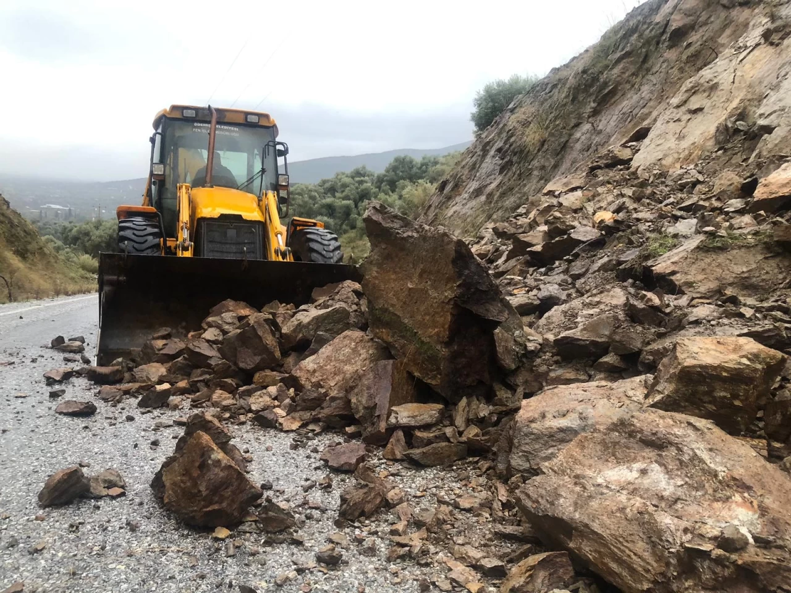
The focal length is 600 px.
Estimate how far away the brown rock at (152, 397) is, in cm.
499.6
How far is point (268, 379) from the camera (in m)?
5.367
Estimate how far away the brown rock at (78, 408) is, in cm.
469.1
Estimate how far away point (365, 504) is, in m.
3.305
